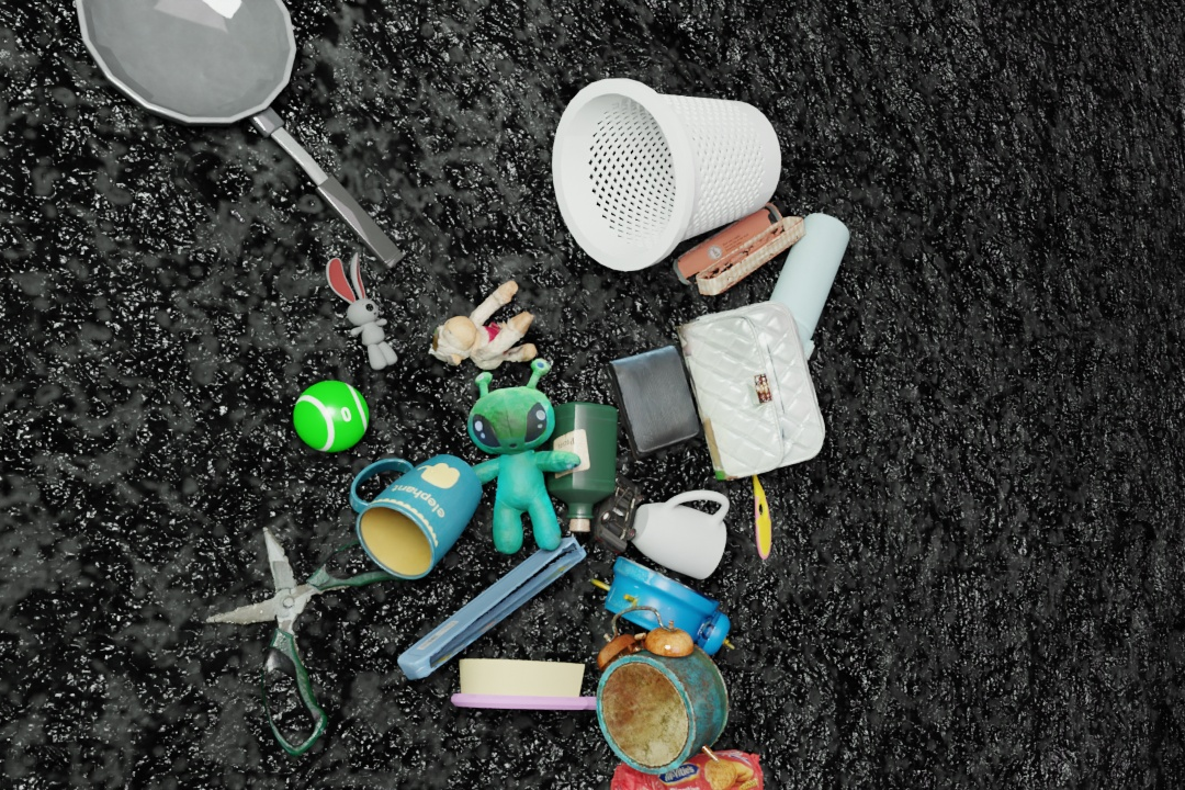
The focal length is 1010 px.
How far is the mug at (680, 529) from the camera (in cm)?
109.3
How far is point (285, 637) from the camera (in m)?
0.911
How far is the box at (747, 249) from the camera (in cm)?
122.6
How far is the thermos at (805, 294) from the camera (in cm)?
125.5
